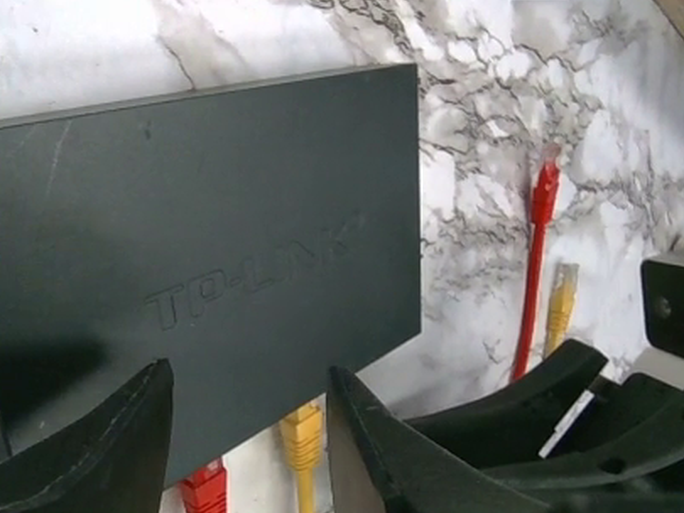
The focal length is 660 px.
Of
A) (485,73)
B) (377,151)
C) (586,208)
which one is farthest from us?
(586,208)

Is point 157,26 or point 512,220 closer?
point 157,26

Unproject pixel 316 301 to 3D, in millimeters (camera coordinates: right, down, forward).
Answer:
(-8, 14, 206)

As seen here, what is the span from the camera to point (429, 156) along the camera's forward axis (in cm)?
28.9

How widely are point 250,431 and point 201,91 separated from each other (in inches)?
3.84

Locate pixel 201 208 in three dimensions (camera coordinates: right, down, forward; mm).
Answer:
(-36, -12, 167)

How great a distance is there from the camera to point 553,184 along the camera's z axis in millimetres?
363

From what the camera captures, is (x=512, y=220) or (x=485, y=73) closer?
(x=485, y=73)

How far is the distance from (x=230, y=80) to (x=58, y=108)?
0.06 meters

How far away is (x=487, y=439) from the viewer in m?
0.27

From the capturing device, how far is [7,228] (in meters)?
0.13

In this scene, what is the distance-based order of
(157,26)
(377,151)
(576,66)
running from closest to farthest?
1. (157,26)
2. (377,151)
3. (576,66)

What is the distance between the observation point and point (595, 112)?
0.42 m

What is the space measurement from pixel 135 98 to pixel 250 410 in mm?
93

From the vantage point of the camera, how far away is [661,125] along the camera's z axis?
1.714 feet

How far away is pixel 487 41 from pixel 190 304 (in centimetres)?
20.6

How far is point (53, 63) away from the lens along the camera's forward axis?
0.16 metres

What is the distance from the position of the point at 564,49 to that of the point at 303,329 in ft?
0.82

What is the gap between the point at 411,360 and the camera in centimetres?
30.3

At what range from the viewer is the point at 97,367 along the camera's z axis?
14.8 cm

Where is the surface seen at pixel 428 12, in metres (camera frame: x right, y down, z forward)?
(0.033, -0.096, 0.271)

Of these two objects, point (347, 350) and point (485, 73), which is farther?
point (485, 73)

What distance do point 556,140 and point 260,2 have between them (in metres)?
0.23
